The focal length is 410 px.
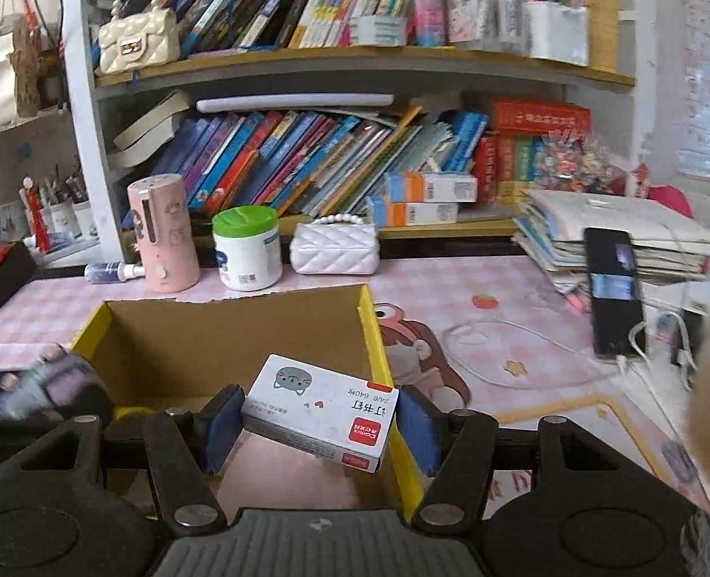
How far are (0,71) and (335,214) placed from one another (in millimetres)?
628

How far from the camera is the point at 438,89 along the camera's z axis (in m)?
0.704

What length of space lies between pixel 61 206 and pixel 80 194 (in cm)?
7.5

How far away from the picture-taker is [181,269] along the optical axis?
0.575 metres

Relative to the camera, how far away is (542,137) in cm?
69.5

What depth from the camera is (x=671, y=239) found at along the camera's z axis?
0.462m

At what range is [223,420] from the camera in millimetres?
106

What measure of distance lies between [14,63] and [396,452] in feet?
2.365

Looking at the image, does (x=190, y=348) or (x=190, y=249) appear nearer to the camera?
(x=190, y=348)

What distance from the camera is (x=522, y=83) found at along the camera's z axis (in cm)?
76.5

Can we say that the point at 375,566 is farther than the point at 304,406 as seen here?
No

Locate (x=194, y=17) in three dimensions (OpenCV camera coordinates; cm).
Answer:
(-24.1, -42.9, 52.4)

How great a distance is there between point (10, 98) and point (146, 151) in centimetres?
25.9

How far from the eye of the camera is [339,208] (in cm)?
71.7

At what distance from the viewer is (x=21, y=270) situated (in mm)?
610

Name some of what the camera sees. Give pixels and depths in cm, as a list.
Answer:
- yellow cardboard box [372,330]: 30.0 cm
- pink cylinder [162,233]: 53.7 cm
- black phone [611,286]: 43.8 cm
- toy truck [44,383]: 15.8 cm
- green-lidded white tub [246,247]: 54.7 cm
- white quilted purse [333,250]: 58.8 cm

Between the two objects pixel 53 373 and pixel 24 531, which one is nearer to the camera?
pixel 24 531

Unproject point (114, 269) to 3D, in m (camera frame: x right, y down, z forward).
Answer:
(-0.388, -0.032, 0.599)
